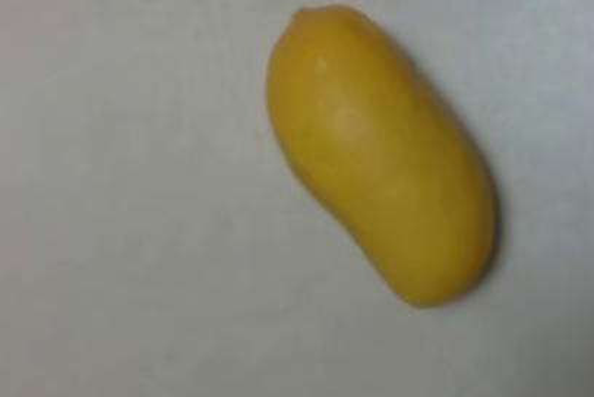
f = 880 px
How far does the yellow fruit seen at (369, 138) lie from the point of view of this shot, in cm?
31.8

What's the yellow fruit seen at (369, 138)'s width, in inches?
2.3

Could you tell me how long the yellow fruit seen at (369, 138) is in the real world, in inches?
4.6

